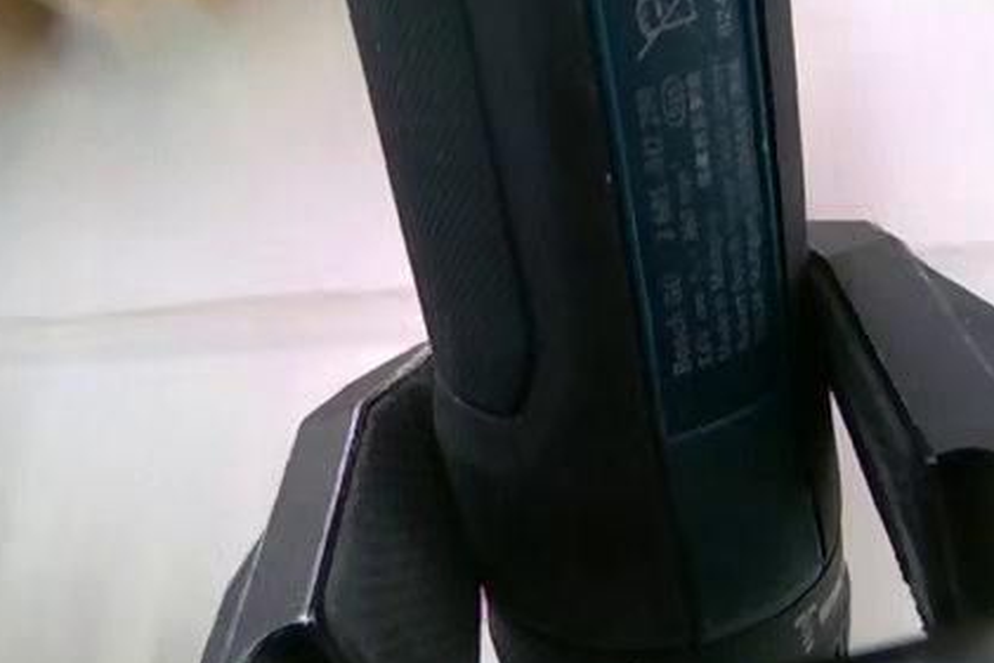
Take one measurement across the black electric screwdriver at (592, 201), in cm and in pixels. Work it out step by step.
Physical span ≈ 3.0 cm
Edge pixels: (403, 219), (800, 183)
Apparent span = sqrt((800 - 403)^2 + (219 - 183)^2) = 399 px
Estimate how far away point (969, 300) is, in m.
0.070
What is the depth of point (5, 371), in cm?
33.8
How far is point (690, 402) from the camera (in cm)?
6.8
